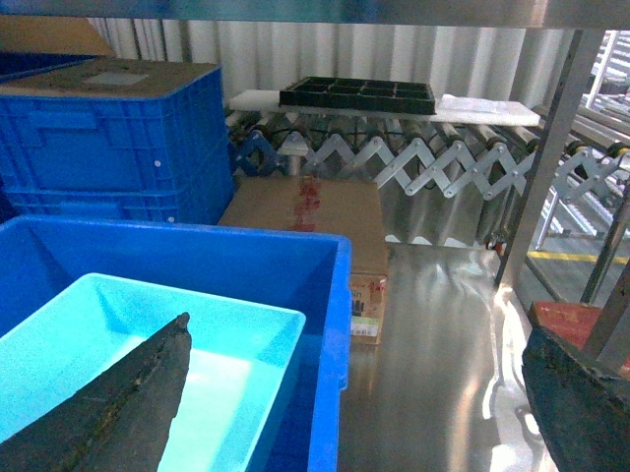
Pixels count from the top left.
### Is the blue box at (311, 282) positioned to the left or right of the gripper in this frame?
left

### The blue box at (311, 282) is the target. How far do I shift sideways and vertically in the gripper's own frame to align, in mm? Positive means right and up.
-27, -243

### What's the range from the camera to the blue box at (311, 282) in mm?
536

